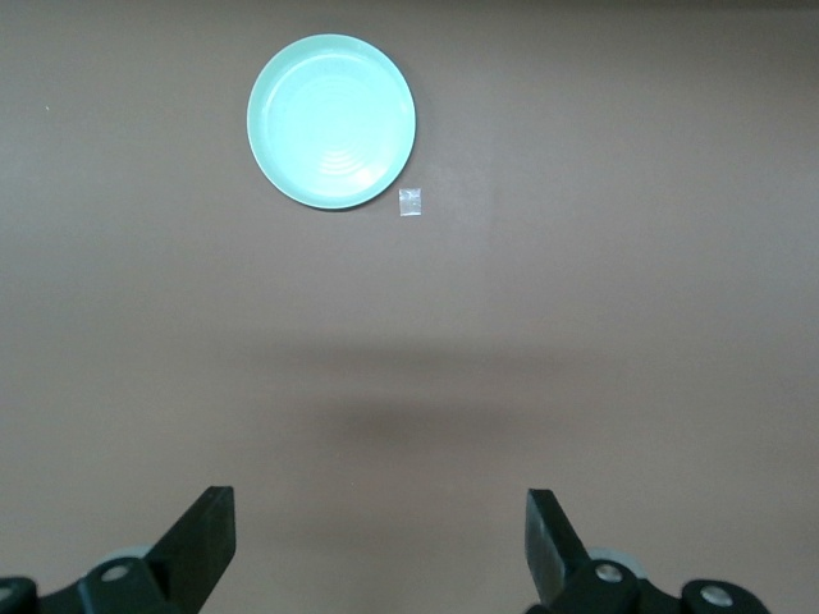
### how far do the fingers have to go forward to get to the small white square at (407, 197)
Close to 412 mm.

